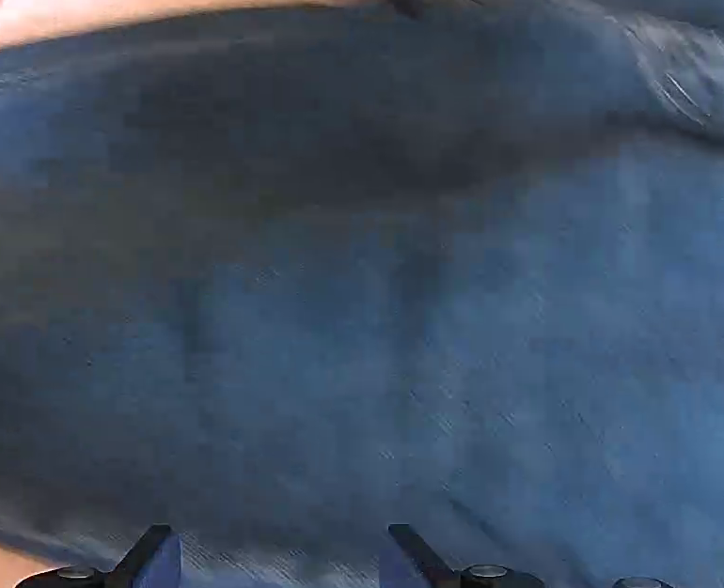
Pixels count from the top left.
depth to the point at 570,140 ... 0.223 metres.
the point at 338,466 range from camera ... 0.192 metres.
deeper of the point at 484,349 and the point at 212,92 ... The point at 212,92.
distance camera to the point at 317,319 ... 0.205 metres.
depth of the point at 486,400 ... 0.195 metres.
